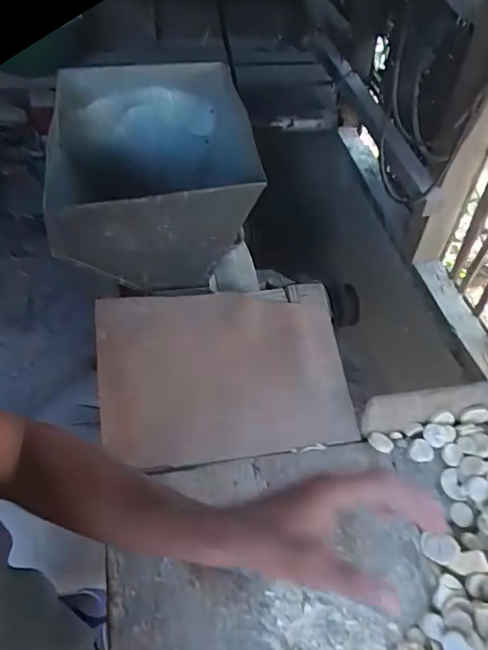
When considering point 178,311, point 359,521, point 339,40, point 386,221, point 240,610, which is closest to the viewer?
point 240,610

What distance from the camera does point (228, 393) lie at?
25.49 inches

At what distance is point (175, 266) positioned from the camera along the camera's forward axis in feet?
2.132

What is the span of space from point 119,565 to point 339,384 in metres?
0.323

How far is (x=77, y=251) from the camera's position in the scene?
22.03 inches

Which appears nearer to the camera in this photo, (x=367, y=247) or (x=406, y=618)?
(x=406, y=618)

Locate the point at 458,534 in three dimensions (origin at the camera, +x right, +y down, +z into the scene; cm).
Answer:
(24.1, 23.5, 57.0)

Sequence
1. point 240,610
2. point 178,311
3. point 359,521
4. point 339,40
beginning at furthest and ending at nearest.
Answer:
1. point 339,40
2. point 178,311
3. point 359,521
4. point 240,610

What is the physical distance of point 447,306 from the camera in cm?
138.2

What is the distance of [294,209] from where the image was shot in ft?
5.384

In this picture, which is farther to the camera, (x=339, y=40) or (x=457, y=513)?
(x=339, y=40)

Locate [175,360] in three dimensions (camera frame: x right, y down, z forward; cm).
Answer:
(-8.6, 4.5, 64.3)

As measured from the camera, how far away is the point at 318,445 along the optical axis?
621mm

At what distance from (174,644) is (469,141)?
106.0 centimetres

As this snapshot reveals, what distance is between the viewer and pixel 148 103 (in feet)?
2.298

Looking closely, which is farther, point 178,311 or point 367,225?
point 367,225

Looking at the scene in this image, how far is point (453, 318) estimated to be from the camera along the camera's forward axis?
4.477 feet

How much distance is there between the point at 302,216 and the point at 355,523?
3.977 ft

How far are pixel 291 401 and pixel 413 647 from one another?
0.926 ft

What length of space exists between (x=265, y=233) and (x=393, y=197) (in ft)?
1.422

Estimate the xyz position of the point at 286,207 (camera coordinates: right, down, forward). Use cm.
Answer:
(13.5, -37.9, 163.0)

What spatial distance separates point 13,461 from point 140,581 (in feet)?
0.630

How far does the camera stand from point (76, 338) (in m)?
1.759
